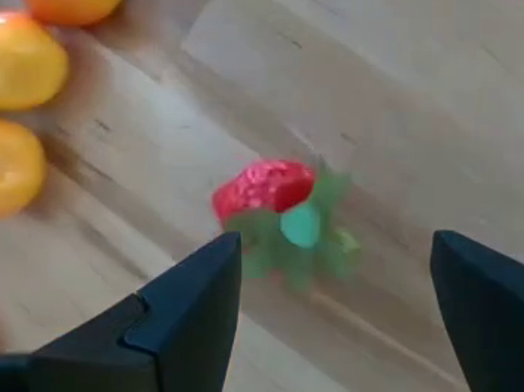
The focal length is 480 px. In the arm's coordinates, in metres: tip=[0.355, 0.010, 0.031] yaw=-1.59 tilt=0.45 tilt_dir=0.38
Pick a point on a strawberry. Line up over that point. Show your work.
Strawberry: at (265, 190)
Where the gripper would land: (359, 233)
Gap right in the picture ≈ -0.025 m
Gap up in the picture ≈ 0.014 m
Picture right, in the arm's axes = (cos(yaw), sin(yaw)) = (cos(-1.59), sin(-1.59)) = (-0.019, -1.000)
Picture up, in the arm's axes = (-sin(yaw), cos(yaw)) = (1.000, -0.019)
Move = gap right · picture right + gap up · picture up = -0.025 · (-0.019, -1.000) + 0.014 · (1.000, -0.019) = (0.014, 0.025) m
Target = tip + move = (0.355, 0.010) + (0.014, 0.025) = (0.369, 0.035) m
Distance to move = √(0.014² + 0.025²) = 0.029 m
Lined up already (within 0.02 m)? 0.029 ≥ 0.02, so no
